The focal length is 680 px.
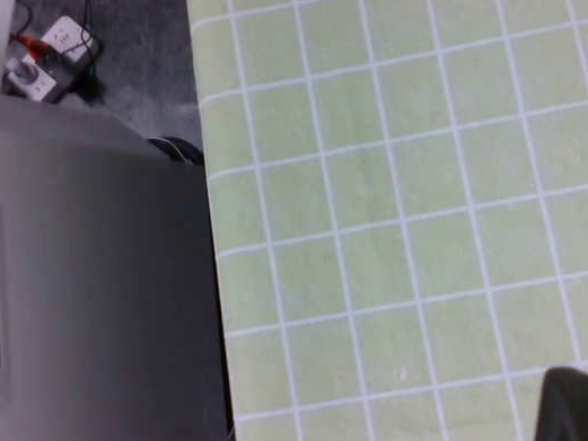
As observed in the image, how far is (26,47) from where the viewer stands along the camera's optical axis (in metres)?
1.144

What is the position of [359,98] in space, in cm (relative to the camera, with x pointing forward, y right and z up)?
(41.4, 4.0, 7.4)

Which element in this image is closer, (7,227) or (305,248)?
(305,248)

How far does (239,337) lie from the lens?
0.400 meters

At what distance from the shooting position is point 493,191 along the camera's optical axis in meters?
0.396

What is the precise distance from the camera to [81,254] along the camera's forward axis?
2.034ft

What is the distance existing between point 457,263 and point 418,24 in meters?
0.147

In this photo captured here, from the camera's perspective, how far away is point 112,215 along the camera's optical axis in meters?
0.673

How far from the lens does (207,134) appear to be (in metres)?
0.423

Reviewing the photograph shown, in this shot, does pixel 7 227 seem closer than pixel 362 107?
No

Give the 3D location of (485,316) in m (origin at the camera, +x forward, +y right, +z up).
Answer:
(0.386, 0.109, -0.055)

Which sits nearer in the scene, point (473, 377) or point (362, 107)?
point (473, 377)

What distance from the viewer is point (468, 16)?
413 millimetres

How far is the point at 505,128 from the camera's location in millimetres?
400

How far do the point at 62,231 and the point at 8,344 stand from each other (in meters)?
0.116

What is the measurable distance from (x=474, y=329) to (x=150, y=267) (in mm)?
410

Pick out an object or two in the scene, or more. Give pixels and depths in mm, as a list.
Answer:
- green grid mat (432, 175): 401 mm

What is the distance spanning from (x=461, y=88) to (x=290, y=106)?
4.03 inches
